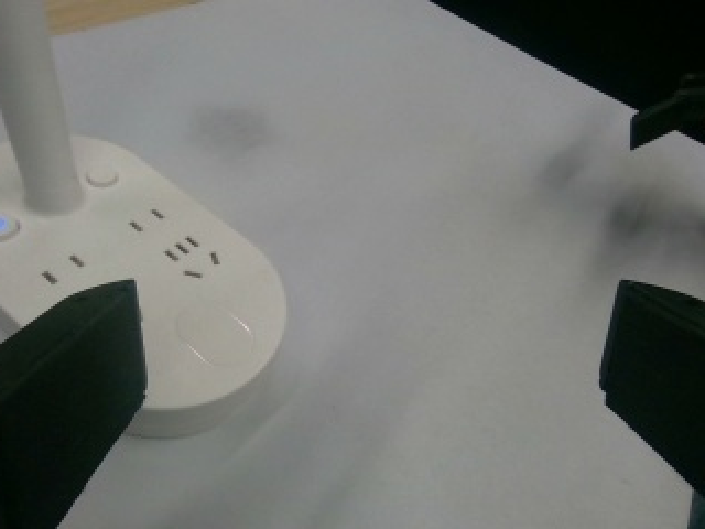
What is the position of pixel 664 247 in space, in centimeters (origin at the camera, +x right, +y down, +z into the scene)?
(24.3, -1.3, 38.5)

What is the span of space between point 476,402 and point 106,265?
0.619 ft

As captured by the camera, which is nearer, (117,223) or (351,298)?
(117,223)

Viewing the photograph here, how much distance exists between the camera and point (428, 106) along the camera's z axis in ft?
1.399

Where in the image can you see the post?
(27, 100)

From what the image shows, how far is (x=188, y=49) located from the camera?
1.252 ft

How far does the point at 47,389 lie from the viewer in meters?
0.060

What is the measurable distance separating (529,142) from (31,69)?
1.272ft

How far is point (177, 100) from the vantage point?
0.336 m

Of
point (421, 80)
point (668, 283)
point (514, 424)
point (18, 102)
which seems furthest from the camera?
point (421, 80)

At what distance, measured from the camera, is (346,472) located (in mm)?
204

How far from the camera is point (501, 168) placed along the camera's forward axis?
39.4cm

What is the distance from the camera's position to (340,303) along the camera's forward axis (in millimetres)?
261

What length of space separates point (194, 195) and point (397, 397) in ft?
0.542

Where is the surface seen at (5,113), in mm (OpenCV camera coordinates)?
(-132, -58, 173)

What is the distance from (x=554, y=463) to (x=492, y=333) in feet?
0.240

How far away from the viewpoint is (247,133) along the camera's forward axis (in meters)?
0.334

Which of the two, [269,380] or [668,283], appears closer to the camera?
[269,380]
